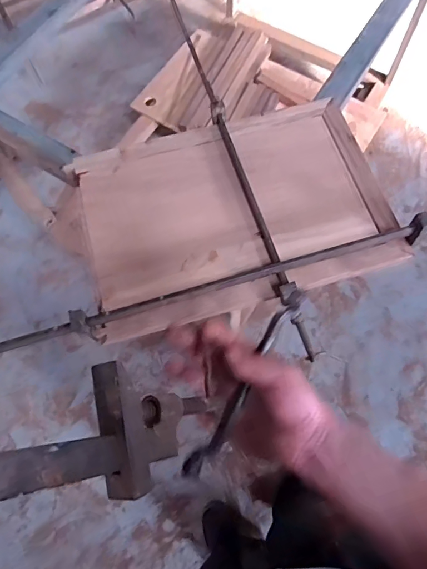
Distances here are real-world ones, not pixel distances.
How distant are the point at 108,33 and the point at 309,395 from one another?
6.178 ft

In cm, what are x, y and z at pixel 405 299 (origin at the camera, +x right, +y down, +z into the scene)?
(62.9, 5.0, 134.8)

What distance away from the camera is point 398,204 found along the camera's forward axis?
4.864ft

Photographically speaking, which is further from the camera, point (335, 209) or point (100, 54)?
point (100, 54)

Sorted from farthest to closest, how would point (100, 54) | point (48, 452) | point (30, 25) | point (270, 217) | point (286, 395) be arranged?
point (100, 54) → point (30, 25) → point (270, 217) → point (286, 395) → point (48, 452)

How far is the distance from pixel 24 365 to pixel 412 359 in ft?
4.218

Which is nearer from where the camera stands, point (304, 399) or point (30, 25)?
point (304, 399)

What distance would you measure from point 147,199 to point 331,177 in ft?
1.054

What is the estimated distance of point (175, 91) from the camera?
1.462 metres

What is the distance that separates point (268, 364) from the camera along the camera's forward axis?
1.181 ft

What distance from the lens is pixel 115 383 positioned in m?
0.253

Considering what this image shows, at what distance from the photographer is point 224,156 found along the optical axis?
0.729 metres

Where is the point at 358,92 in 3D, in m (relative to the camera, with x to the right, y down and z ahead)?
(0.530, -0.702, 1.507)

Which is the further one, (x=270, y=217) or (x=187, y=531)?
(x=187, y=531)

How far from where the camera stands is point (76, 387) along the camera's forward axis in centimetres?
129.8

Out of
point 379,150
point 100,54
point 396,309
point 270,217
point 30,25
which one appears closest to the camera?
point 270,217

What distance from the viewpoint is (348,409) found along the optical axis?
4.199 feet

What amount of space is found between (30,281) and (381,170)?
1.361 metres

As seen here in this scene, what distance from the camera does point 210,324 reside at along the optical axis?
0.374m

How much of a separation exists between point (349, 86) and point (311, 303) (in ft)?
2.442

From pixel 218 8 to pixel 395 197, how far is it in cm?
117.8

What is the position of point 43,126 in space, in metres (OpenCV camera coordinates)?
(-0.681, -0.630, 1.647)

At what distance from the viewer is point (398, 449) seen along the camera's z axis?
1.232m
